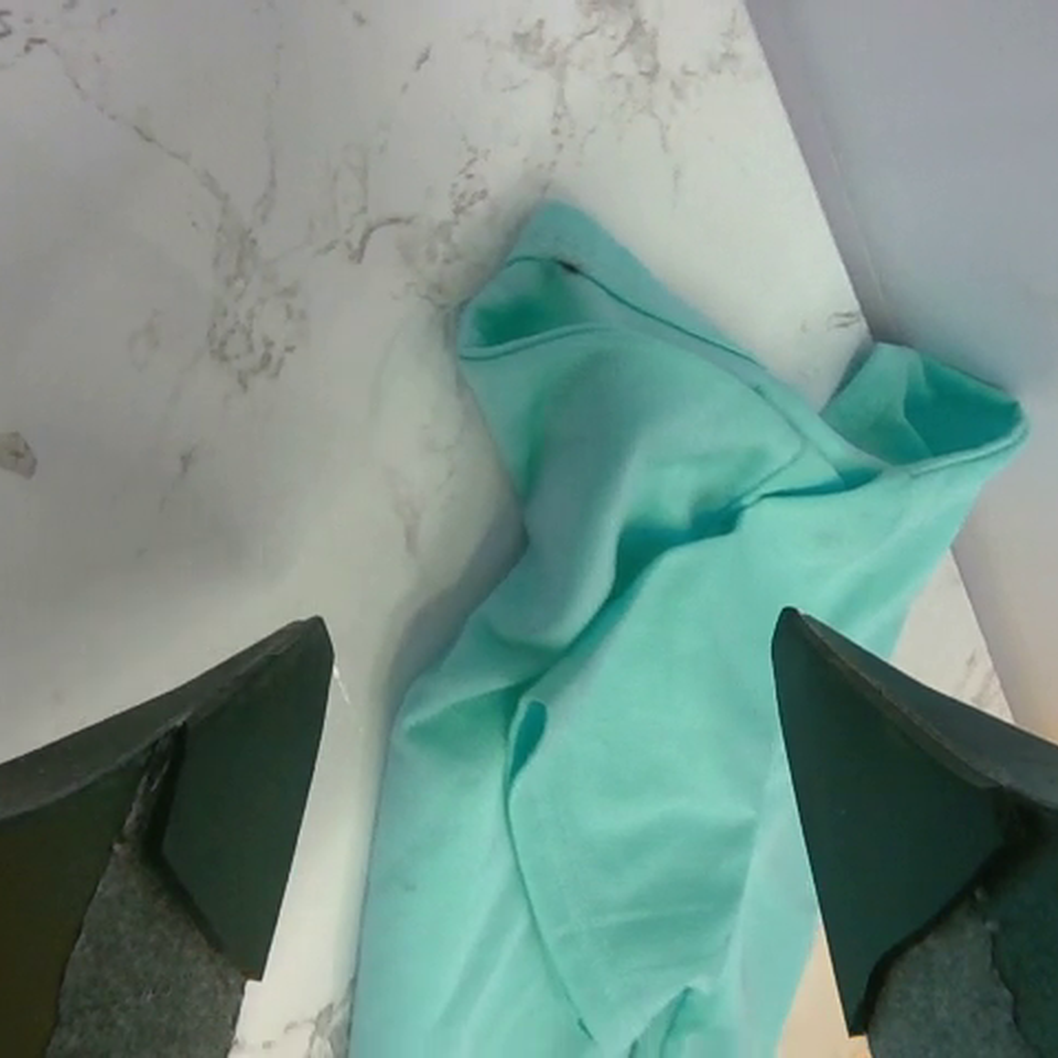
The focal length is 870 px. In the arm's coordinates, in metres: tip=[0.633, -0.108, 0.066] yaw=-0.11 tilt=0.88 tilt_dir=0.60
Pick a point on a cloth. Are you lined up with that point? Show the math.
Cloth: pixel (591, 887)
Where the gripper would land, going straight down: (400, 566)
Offset right in the picture ≈ 0.045 m
Offset up in the picture ≈ -0.105 m
Picture right, in the arm's axes = (cos(yaw), sin(yaw)) = (cos(-0.11), sin(-0.11)) = (0.994, -0.110)
Picture up, in the arm's axes = (-sin(yaw), cos(yaw)) = (0.110, 0.994)
Move = offset right × picture right + offset up × picture up = 0.045 × (0.994, -0.110) + (-0.105) × (0.110, 0.994) = (0.033, -0.109) m
Target = tip + move = (0.633, -0.108) + (0.033, -0.109) = (0.666, -0.217) m
Length of the move = √(0.033² + (-0.109)²) = 0.114 m
Lined up (within 0.02 m)? 0.114 ≥ 0.02, so no
